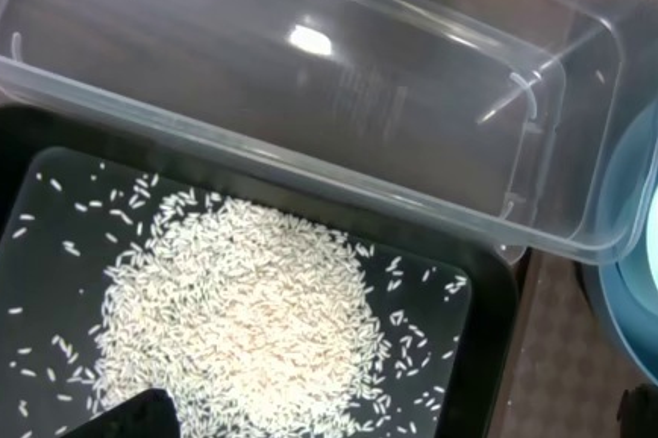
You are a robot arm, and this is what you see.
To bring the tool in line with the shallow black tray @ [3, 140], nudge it left.
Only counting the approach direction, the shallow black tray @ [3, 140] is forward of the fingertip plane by 6.3 in.
